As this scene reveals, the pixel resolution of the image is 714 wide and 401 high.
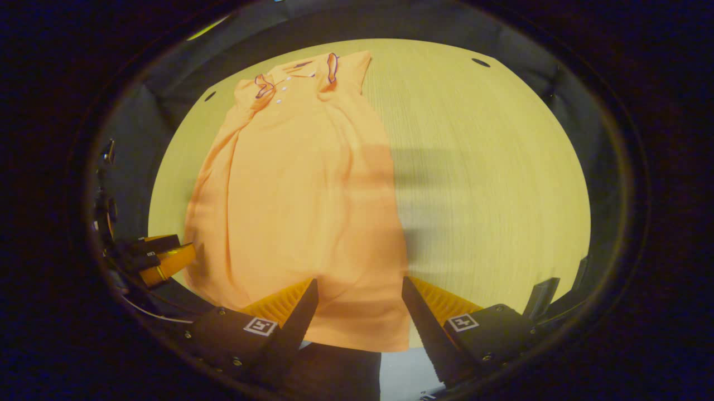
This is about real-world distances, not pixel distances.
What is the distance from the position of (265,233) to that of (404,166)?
17.7 cm

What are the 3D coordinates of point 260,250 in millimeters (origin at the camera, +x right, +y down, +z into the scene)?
(-114, 60, 179)

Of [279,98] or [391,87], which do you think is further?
[279,98]

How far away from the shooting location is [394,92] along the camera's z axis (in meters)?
0.213

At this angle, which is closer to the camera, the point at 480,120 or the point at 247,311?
the point at 247,311

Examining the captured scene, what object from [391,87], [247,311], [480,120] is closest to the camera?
[247,311]

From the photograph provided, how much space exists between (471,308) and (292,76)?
473mm

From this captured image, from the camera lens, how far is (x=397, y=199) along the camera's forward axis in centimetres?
17.5

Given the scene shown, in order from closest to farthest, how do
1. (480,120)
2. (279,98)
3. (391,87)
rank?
1. (480,120)
2. (391,87)
3. (279,98)

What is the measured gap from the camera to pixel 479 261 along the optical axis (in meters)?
0.146

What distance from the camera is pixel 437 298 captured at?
0.330 ft

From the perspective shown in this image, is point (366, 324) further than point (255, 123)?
No

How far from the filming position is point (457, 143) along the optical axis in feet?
0.582

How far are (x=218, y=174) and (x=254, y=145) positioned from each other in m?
0.080

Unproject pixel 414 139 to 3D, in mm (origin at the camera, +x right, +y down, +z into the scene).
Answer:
(66, -87, 187)

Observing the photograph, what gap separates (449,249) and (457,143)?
0.455 feet

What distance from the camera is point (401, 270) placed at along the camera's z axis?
0.158m

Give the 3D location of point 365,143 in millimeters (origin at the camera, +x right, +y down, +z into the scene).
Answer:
(8, -78, 189)

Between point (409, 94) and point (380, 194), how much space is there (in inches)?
7.23

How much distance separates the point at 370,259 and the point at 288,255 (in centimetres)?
8.7

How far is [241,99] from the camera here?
0.831ft

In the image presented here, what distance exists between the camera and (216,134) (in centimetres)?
23.9

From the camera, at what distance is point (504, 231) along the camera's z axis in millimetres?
146
